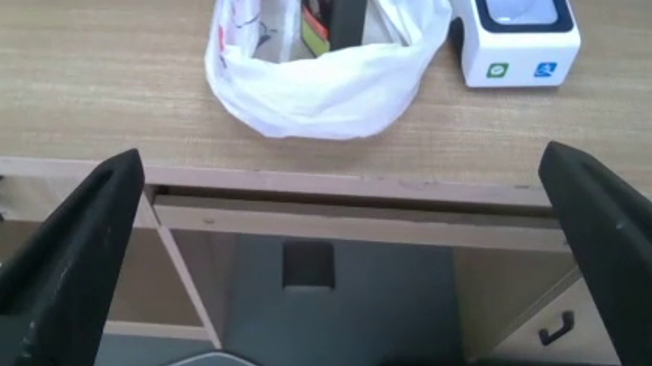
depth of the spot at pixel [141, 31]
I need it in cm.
49.4 cm.

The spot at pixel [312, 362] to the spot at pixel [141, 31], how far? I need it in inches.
28.6 in.

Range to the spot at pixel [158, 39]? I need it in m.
0.490 m.

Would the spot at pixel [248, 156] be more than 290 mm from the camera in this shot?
Yes.

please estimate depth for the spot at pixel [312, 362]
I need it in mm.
998 mm.

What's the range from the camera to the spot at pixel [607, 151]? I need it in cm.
45.6 cm.

